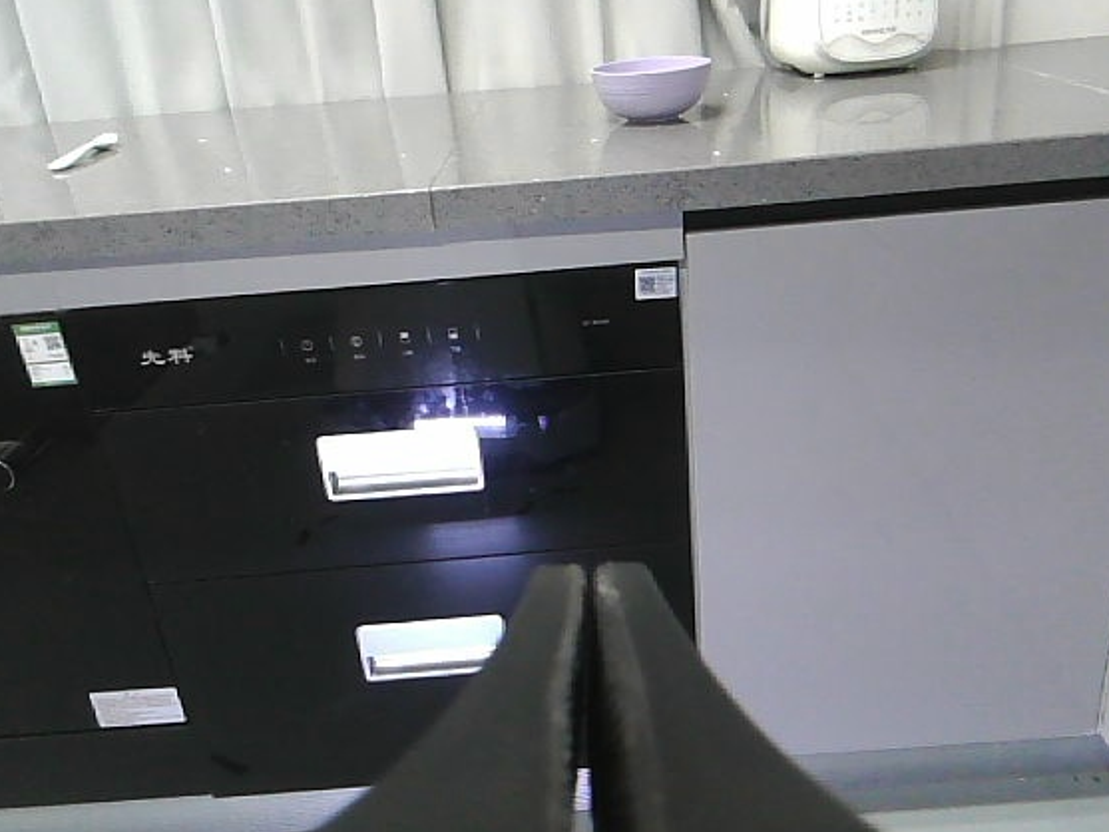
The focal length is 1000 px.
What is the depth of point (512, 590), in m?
1.11
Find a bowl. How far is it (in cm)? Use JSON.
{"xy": [640, 88], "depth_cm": 106.7}
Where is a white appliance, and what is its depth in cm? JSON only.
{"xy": [847, 8], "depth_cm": 124.5}
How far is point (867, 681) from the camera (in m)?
1.17
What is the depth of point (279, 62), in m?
1.48
